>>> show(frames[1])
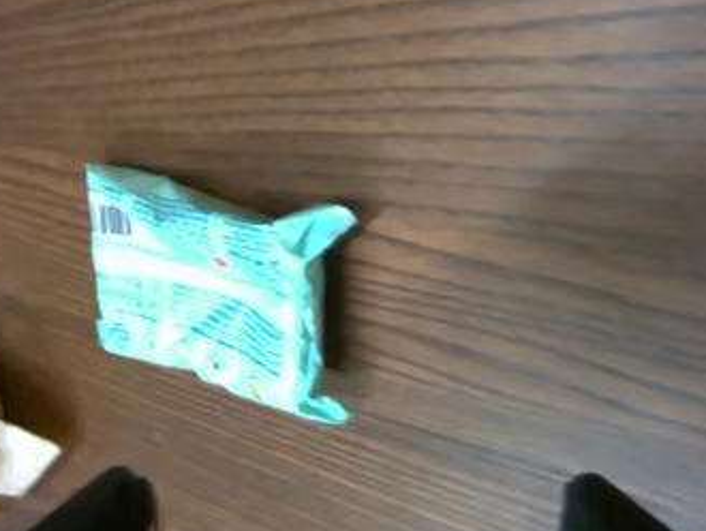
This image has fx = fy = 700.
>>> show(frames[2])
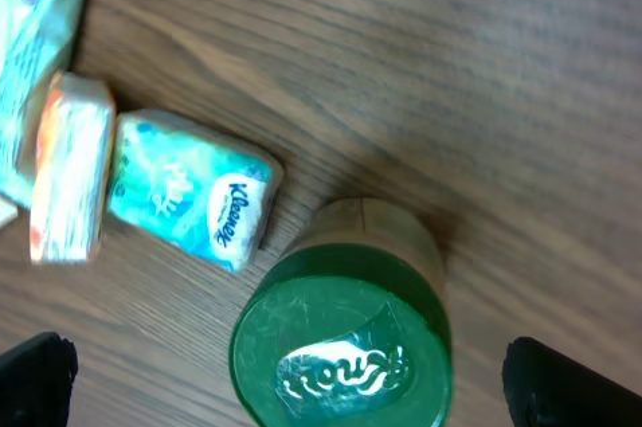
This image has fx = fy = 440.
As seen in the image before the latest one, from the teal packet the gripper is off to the right.
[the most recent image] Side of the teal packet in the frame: left.
